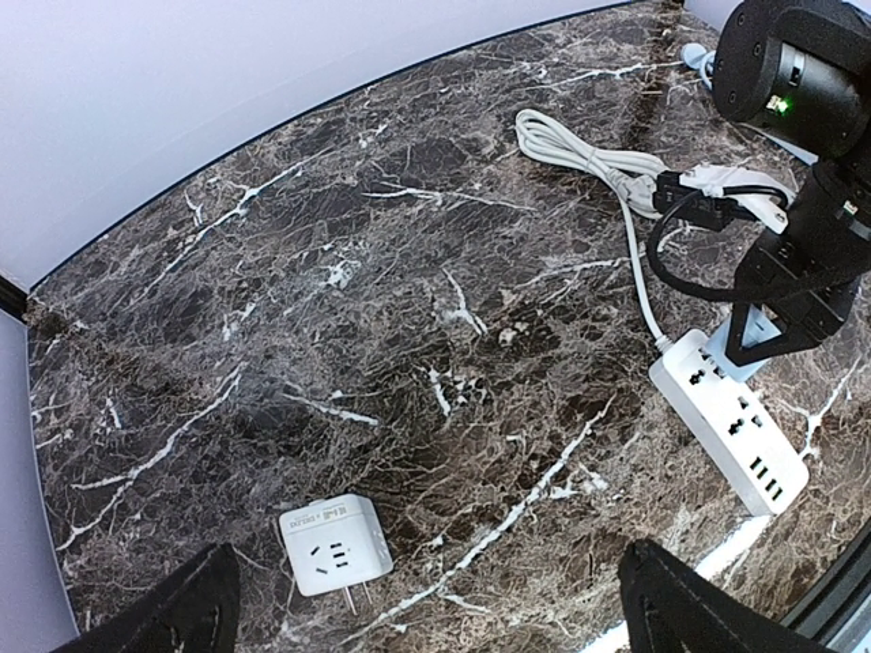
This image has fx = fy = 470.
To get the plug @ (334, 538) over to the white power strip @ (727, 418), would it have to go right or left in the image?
right
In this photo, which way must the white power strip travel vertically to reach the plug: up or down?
down
